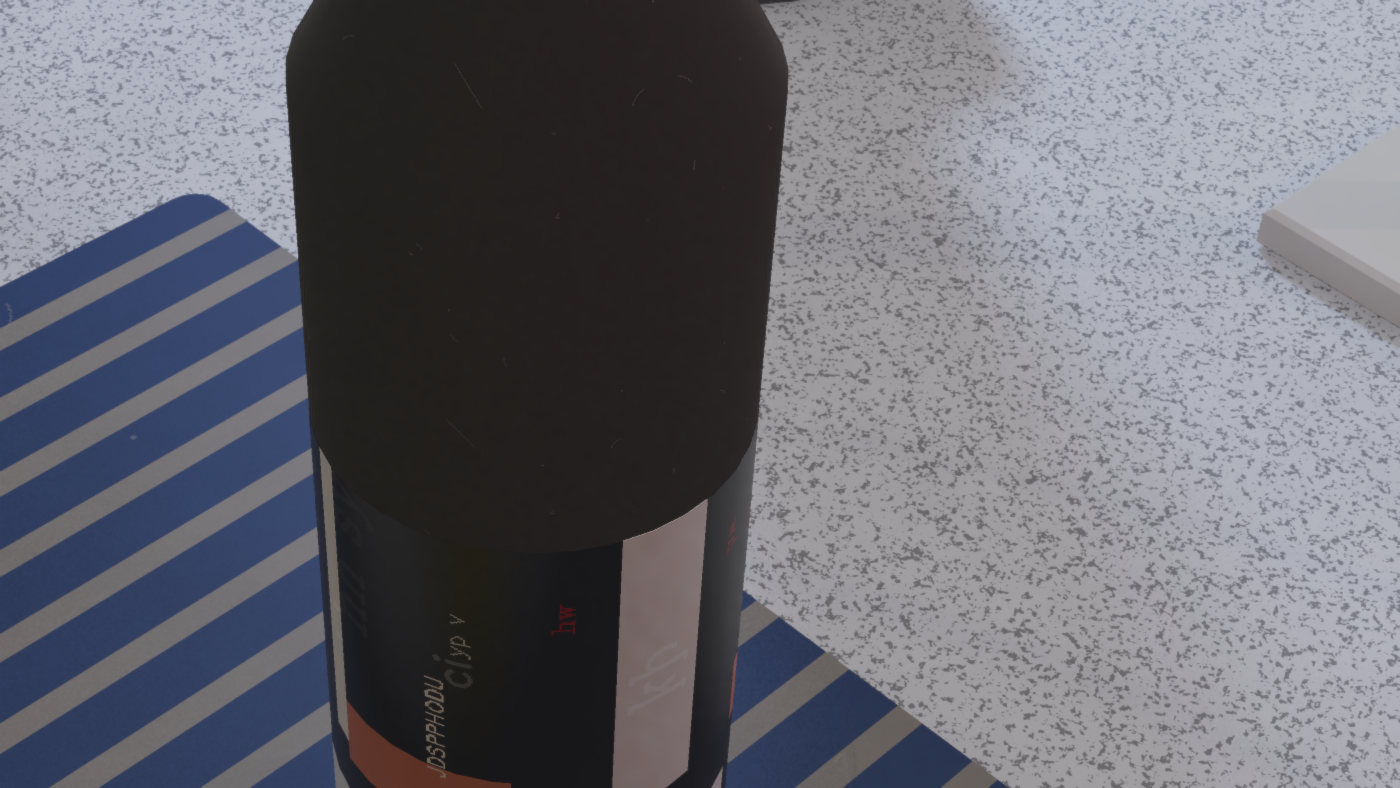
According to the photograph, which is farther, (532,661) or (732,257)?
(532,661)

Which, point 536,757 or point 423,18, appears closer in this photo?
point 423,18

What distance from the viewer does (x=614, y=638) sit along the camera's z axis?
485mm

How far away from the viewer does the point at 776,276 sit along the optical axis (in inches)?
30.31

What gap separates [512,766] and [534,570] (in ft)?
0.19

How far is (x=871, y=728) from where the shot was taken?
640mm

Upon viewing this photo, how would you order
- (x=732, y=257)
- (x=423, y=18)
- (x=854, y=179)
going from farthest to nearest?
1. (x=854, y=179)
2. (x=732, y=257)
3. (x=423, y=18)

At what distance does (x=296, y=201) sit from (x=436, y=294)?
0.131 feet

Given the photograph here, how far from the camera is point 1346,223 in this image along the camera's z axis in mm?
779

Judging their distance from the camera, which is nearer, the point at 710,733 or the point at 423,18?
the point at 423,18

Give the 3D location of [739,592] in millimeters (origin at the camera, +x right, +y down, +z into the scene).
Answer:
(8, 41, 520)

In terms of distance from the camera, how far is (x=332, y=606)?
511 mm

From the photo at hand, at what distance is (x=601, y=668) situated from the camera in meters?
0.49

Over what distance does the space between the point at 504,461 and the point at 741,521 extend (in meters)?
0.07

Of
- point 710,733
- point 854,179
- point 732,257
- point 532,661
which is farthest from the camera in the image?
point 854,179

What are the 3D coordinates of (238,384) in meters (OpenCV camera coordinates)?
(-0.131, -0.003, 0.722)

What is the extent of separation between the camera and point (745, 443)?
19.07 inches

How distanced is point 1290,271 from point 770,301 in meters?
0.16

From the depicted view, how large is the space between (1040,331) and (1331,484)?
0.321 feet

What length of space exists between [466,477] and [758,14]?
0.10 meters

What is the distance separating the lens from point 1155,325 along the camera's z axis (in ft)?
2.50

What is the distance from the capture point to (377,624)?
1.619 ft

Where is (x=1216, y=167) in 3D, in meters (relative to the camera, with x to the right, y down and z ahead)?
(0.167, -0.073, 0.822)
